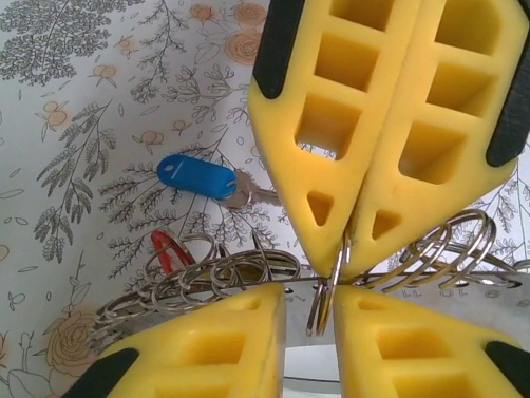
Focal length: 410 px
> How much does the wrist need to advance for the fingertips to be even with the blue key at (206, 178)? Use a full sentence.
Measured along the approach axis, the fingertips are short of the blue key at (206, 178) by 14.2 cm.
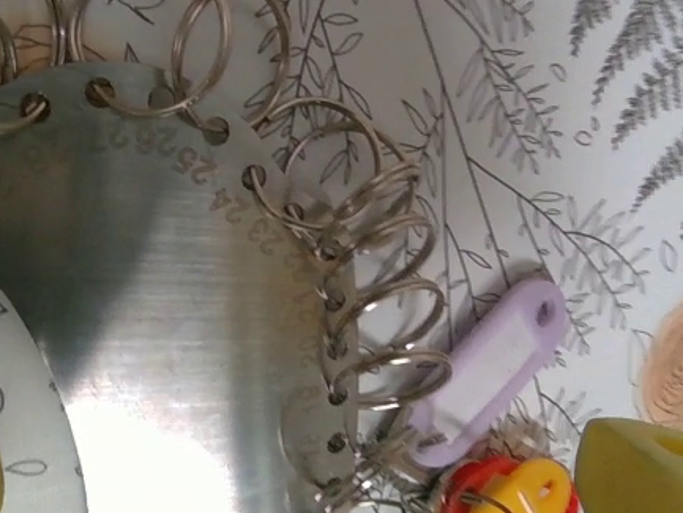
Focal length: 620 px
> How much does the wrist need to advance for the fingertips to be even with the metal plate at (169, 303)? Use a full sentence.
Measured along the approach axis, the fingertips are short of the metal plate at (169, 303) by 1.6 cm.
